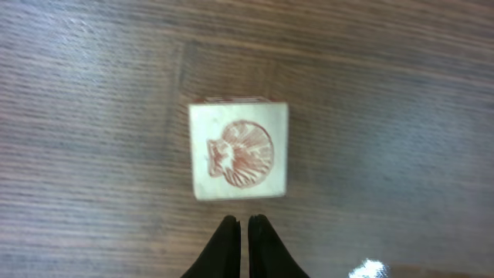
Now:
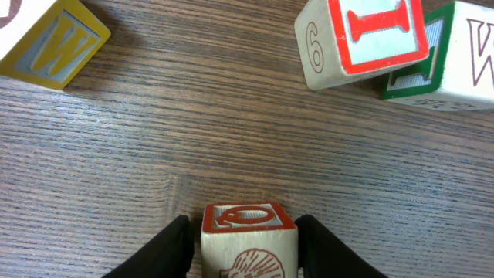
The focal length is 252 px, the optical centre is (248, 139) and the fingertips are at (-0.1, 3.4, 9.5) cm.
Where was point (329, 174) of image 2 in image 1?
[342, 44]
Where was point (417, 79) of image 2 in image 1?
out of view
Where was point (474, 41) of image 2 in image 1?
out of view
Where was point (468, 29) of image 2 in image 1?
out of view
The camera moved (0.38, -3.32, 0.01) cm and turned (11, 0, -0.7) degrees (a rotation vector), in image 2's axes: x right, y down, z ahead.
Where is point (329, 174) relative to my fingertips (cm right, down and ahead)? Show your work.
In image 1: (342, 44)
Lens distortion: small
Without the rotation = (342, 44) rotated by (-11, 0, 0.7) degrees = (338, 97)
Parallax in y = 97 − 174 = -77 px
Pixels from centre = 97 − 139 = -42 px
Depth = (focal length × move down − pixels from centre × move ahead) ÷ parallax = (252 × (-3.32) − (-42) × 0.01) ÷ (-77) = (-836.64 − (-0.42)) ÷ (-77) = -836.22 ÷ (-77) = 10.9 cm
Right of the camera = (x − centre x) × depth ÷ focal length = (329 − 248) × 10.9 ÷ 252 = 3.5 cm
Down from the camera = (y − centre y) × depth ÷ focal length = (174 − 139) × 10.9 ÷ 252 = 1.5 cm
Offset = (right, down, depth) − fingertips = (3.5, 1.5, 10.9) − (-0.1, 3.4, 9.5) = (3.6, -1.9, 1.4) cm
If I closed now, would that point be between the fingertips? no
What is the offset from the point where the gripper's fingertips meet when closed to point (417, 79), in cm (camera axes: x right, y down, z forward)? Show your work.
In image 1: out of view, so can't triangulate
Depth by eye ≈ 8.7 cm
Right of the camera = (x − centre x) × depth ÷ focal length = (417 − 248) × 8.7 ÷ 252 = 5.8 cm
Down from the camera = (y − centre y) × depth ÷ focal length = (79 − 139) × 8.7 ÷ 252 = -2.1 cm
Offset = (right, down, depth) − fingertips = (5.8, -2.1, 8.7) − (-0.1, 3.4, 9.5) = (5.9, -5.5, -0.8) cm
If I closed now, would that point be between the fingertips? no
